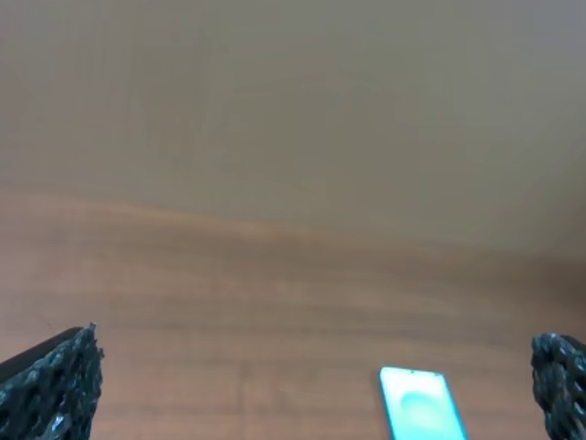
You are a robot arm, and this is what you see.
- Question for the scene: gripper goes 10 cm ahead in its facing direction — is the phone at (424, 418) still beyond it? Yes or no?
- yes
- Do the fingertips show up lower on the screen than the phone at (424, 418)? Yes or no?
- no
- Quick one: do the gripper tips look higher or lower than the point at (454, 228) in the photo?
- lower
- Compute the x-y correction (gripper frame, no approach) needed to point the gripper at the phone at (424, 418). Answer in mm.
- 87 mm to the right, 298 mm down
